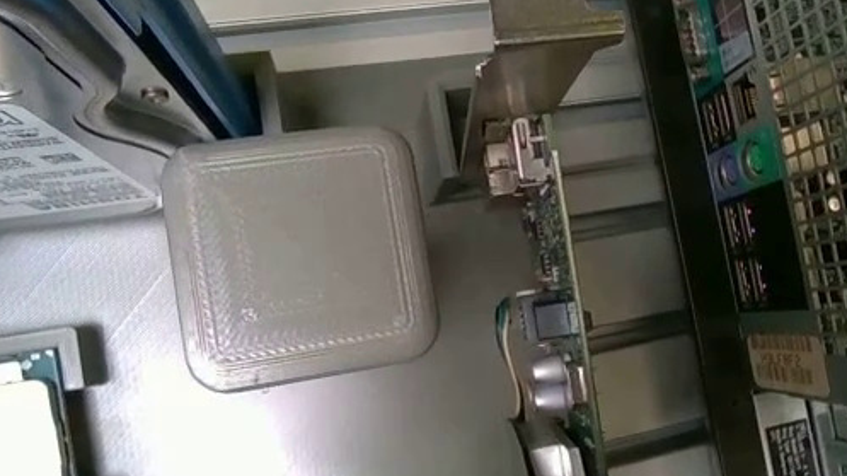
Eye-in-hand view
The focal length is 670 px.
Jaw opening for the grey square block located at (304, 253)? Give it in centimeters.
2.7
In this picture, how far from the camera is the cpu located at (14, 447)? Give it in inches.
6.9
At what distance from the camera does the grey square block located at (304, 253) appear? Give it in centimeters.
7.3
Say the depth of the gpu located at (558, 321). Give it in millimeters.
136
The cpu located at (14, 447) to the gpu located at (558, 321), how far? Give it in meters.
0.151
